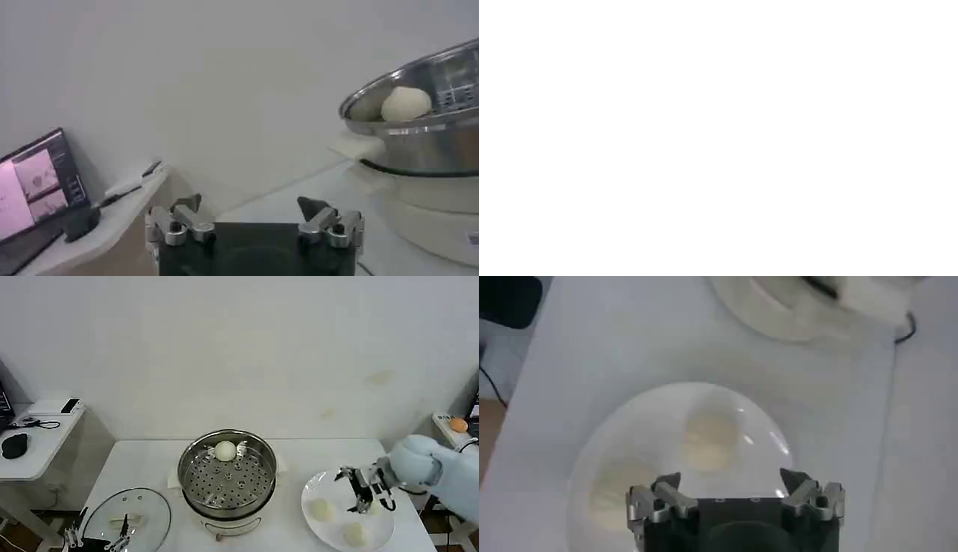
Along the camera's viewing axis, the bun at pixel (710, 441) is 35 cm out.
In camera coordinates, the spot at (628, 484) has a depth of 31 cm.
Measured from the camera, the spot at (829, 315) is 26 cm away.
